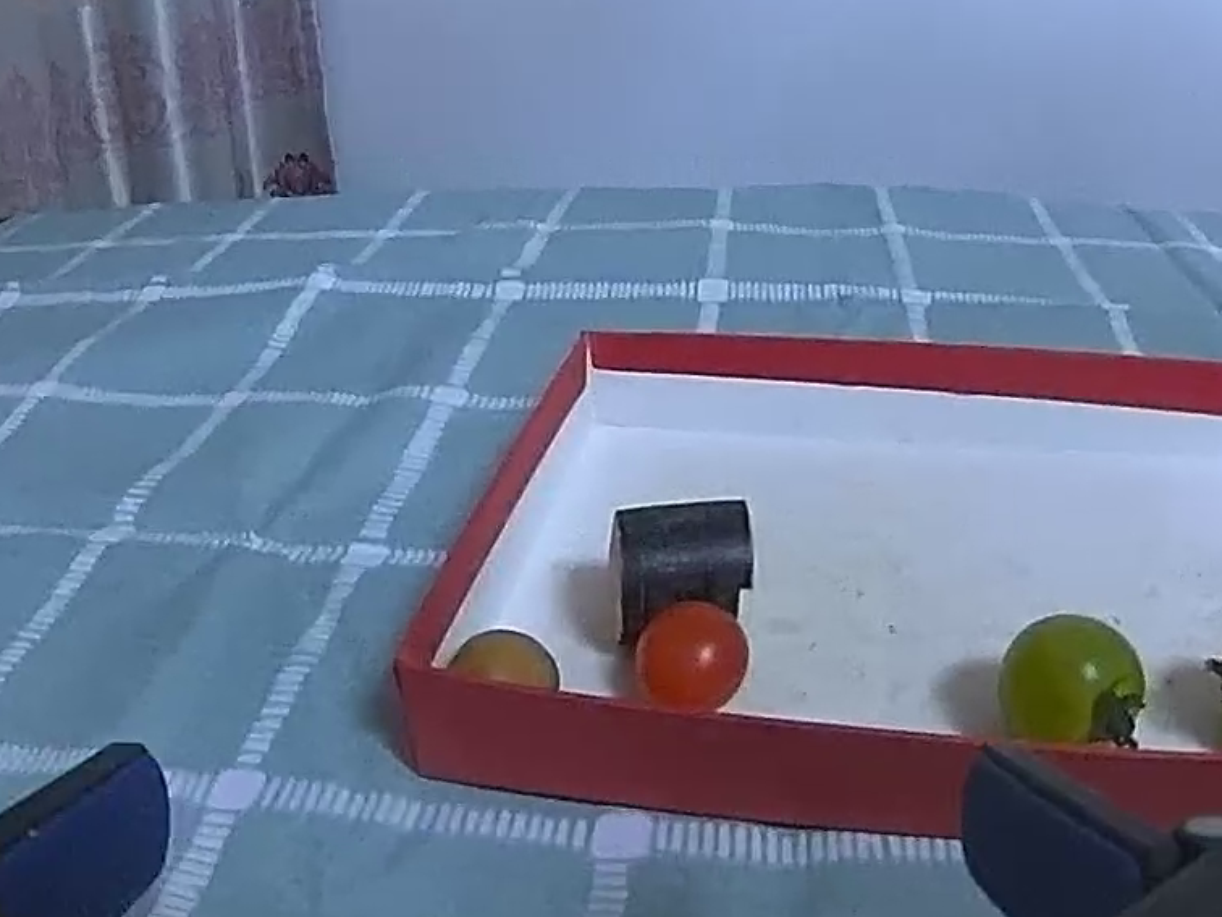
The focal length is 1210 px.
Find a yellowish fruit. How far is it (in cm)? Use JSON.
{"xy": [505, 657], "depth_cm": 26.7}
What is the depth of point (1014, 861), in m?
0.12
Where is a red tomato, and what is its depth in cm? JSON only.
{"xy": [694, 657], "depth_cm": 27.2}
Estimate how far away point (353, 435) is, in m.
0.42
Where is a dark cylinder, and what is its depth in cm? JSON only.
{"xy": [682, 565], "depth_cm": 28.8}
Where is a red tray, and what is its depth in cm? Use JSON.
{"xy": [763, 775], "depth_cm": 24.1}
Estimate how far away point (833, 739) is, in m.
0.23
